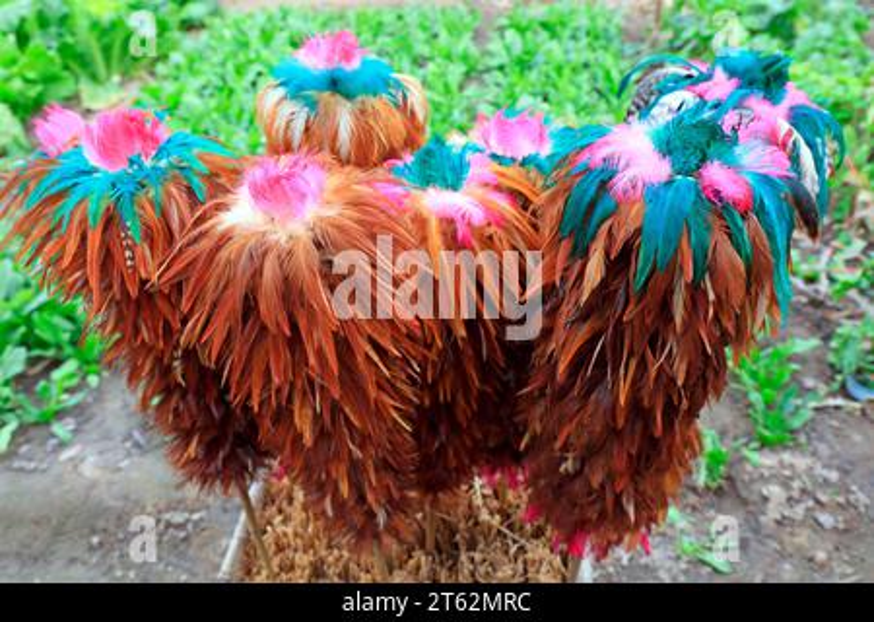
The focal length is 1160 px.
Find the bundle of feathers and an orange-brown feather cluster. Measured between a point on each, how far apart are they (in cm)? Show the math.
Bundle of feathers: at (657, 294), depth ≈ 100.6 cm
Orange-brown feather cluster: at (311, 343), depth ≈ 103.1 cm
Offset in the image plane ≈ 30.5 cm
Depth offset = 103.1 − 100.6 = 2.5 cm
Total distance = √(offset in the image plane² + depth offset²) = √(30.5² + 2.5²) = 30.6 cm
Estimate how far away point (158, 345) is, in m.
1.15
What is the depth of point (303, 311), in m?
1.02
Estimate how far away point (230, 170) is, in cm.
112.9
